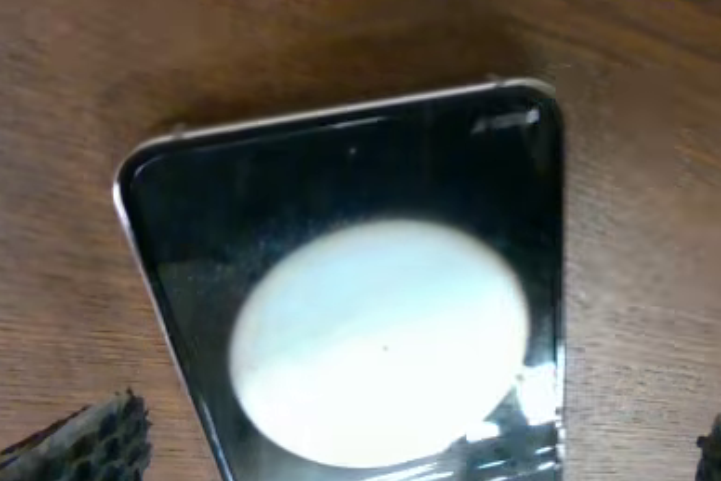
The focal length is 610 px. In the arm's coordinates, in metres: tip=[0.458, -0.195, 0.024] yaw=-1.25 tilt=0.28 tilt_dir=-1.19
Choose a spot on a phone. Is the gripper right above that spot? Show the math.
Phone: at (344, 227)
Where the gripper would land: (403, 362)
Offset right in the picture ≈ -0.010 m
Offset up in the picture ≈ 0.028 m
Picture right, in the arm's axes = (cos(yaw), sin(yaw)) = (cos(-1.25), sin(-1.25)) = (0.315, -0.949)
Picture up, in the arm's axes = (-sin(yaw), cos(yaw)) = (0.949, 0.315)
Move = offset right × picture right + offset up × picture up = -0.010 × (0.315, -0.949) + 0.028 × (0.949, 0.315) = (0.023, 0.018) m
Target = tip + move = (0.458, -0.195) + (0.023, 0.018) = (0.481, -0.177) m
Length of the move = √(0.023² + 0.018²) = 0.029 m
Lined up (within 0.02 m)? 0.029 ≥ 0.02, so no
